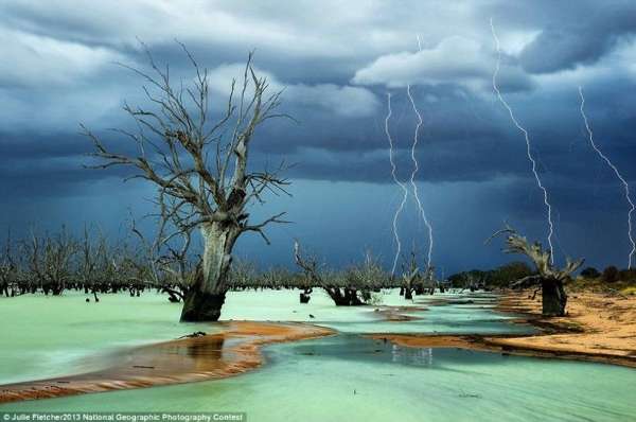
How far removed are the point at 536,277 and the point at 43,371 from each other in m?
22.6

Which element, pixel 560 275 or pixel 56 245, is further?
pixel 56 245

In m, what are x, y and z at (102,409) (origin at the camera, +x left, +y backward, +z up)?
(2.34, -6.51, -2.15)

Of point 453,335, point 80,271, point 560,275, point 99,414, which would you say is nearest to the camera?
point 99,414

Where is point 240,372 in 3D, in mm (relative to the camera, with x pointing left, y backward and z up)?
(1217, -9375, -2525)

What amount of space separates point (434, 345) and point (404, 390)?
651 centimetres

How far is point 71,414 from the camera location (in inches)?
246

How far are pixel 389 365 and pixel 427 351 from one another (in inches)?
104

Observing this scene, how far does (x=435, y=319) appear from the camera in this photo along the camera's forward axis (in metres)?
26.3

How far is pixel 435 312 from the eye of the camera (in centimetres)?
3347

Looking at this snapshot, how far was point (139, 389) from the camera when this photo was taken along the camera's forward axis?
25.2 ft

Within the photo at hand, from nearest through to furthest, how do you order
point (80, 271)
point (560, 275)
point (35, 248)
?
point (560, 275) → point (35, 248) → point (80, 271)

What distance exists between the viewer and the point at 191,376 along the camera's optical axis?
28.3 feet

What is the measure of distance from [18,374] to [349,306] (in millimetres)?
30503

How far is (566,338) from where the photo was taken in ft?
52.5

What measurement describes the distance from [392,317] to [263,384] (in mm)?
18922

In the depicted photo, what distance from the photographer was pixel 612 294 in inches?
2127

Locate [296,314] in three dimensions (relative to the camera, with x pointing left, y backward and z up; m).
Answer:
(1.04, -28.80, -4.96)

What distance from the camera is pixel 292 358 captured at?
1130cm

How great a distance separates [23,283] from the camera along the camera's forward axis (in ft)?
211

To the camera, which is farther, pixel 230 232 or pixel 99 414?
pixel 230 232

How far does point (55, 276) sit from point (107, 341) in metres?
47.0
